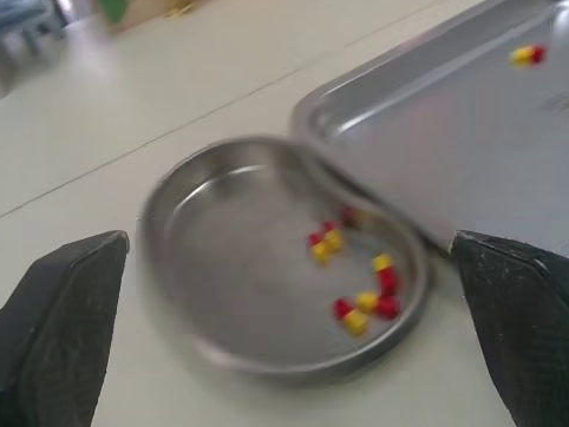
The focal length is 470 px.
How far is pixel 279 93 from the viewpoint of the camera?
1.204 feet

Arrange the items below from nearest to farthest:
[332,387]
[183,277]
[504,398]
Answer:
[504,398], [332,387], [183,277]

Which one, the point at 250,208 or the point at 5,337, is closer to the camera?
the point at 5,337

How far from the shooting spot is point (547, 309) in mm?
73

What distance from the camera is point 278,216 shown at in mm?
267

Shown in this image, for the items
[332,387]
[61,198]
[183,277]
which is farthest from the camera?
[61,198]

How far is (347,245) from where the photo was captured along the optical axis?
23.7cm

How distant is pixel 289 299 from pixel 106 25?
47.1cm

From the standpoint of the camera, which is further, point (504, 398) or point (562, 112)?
point (562, 112)

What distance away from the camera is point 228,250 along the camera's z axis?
25.8 centimetres

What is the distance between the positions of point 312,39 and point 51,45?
39.2 cm

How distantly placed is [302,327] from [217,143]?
0.137 m

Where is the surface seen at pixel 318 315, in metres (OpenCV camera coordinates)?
(0.016, 0.047, 0.215)

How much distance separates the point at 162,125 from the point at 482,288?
0.323m

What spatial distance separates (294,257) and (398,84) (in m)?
0.168

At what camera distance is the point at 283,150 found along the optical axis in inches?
11.10

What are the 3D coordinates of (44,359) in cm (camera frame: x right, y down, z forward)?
(-3.2, 2.0, 6.0)

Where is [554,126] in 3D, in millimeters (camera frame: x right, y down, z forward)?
(158, -51, 278)

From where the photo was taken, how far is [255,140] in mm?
291

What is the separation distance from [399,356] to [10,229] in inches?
10.69

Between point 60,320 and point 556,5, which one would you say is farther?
point 556,5

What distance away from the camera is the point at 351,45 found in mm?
403

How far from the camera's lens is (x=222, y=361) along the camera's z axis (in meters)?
0.186
